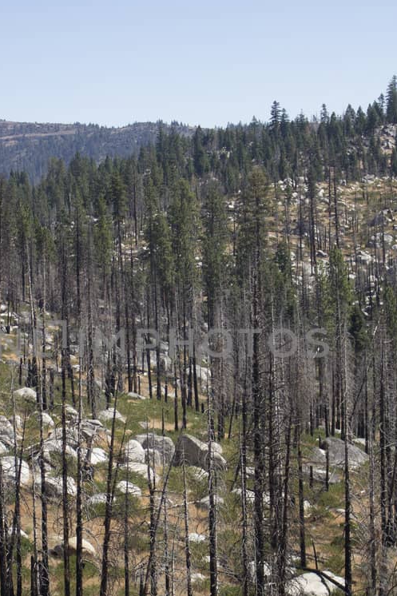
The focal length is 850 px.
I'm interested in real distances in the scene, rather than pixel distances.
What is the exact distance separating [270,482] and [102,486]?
1162 inches

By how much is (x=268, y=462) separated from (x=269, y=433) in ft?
7.68

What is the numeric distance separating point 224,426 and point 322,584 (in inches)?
1153

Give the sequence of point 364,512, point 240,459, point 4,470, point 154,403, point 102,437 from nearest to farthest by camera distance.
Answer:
point 240,459 < point 4,470 < point 364,512 < point 102,437 < point 154,403

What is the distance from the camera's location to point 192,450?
59799mm

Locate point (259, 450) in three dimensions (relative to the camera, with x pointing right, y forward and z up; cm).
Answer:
(167, 2359, -426)

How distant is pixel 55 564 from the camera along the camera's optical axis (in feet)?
149

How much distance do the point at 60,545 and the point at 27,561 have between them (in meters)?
1.98

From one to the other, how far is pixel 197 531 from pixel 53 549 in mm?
8234

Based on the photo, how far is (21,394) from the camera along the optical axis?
59.9 meters

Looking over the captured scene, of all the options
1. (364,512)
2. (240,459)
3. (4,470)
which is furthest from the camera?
(364,512)

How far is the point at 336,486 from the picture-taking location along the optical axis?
2593 inches

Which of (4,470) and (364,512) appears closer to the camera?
(4,470)

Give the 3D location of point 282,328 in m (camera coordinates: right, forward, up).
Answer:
(7.66, 79.08, -2.97)

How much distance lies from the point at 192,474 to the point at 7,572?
41.9 ft

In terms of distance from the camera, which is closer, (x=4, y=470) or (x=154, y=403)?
(x=4, y=470)

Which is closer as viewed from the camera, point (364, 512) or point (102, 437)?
point (364, 512)

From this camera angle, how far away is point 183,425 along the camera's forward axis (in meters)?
65.6

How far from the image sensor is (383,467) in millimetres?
28861

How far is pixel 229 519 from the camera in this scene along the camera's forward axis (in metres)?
37.8

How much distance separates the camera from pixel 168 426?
227 feet

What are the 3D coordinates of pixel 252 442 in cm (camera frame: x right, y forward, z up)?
(181, 2912, -499)

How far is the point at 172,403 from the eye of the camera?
75.4 m
